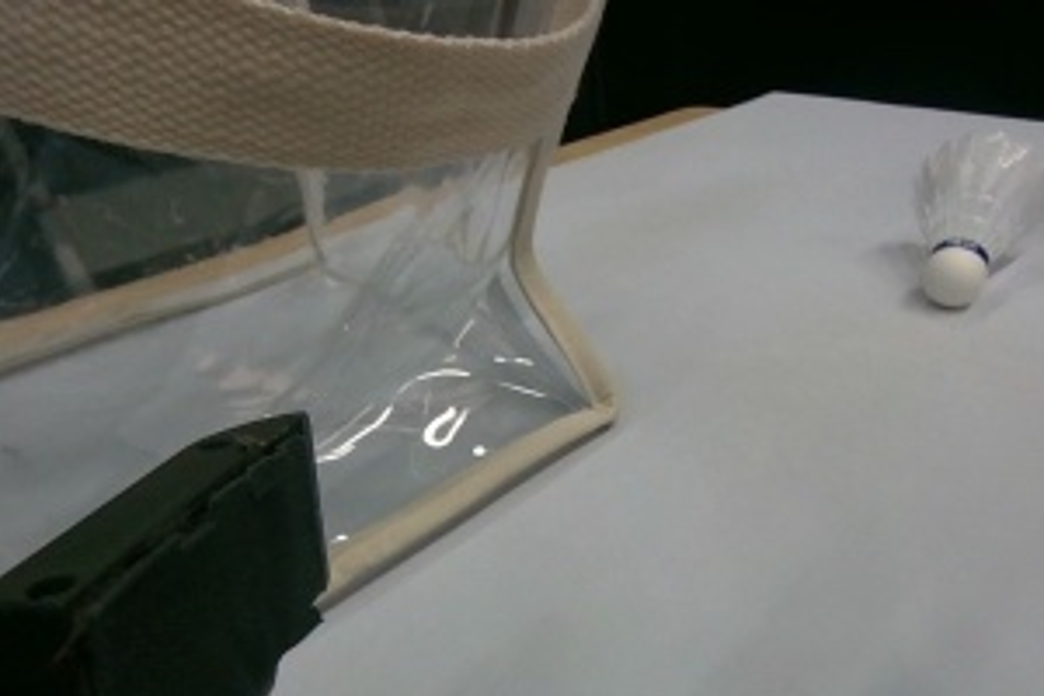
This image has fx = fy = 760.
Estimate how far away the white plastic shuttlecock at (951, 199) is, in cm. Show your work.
Physical size ≈ 5.6 cm
Edges: (919, 173), (1010, 248)
Apparent size = √((1010 - 919)² + (248 - 173)²) = 118 px
Distance from the camera = focal length · physical size / apparent size = 760 · 5.6 / 118 = 36.1 cm
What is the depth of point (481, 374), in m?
0.303
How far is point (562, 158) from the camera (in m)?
0.562
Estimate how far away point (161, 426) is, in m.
0.287
